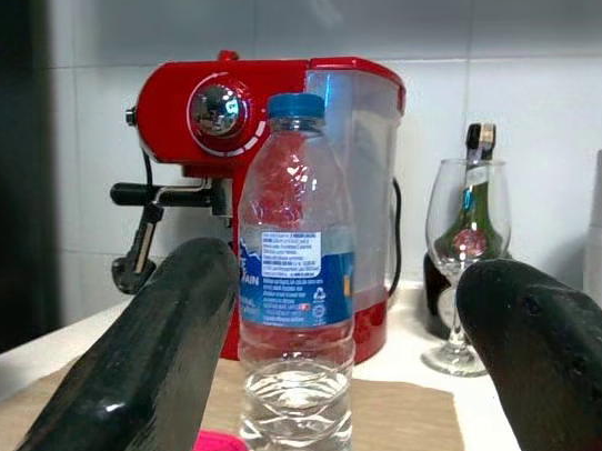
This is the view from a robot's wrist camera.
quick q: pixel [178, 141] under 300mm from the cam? nope
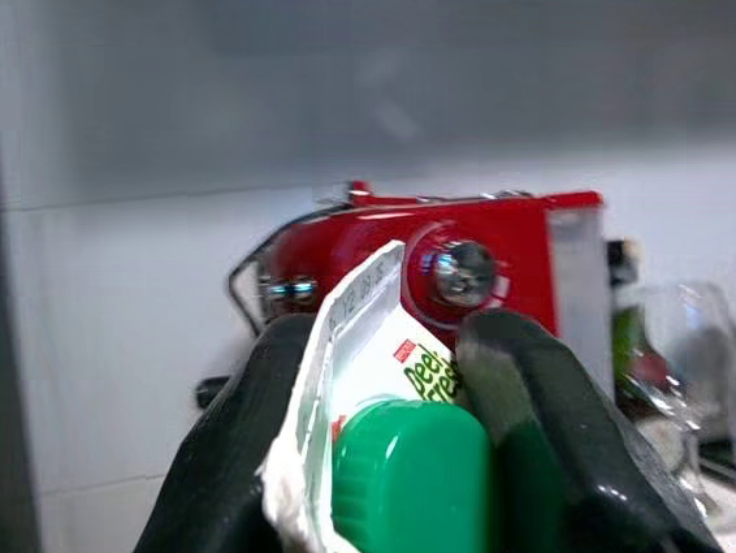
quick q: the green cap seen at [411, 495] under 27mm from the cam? nope
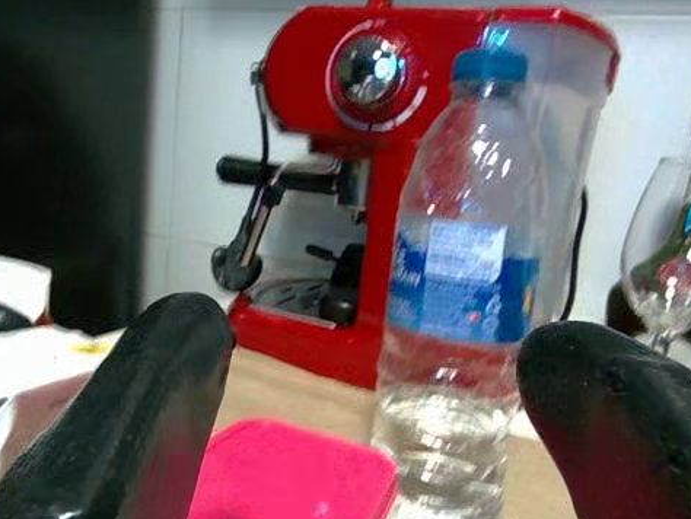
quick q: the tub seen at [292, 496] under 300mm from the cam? yep
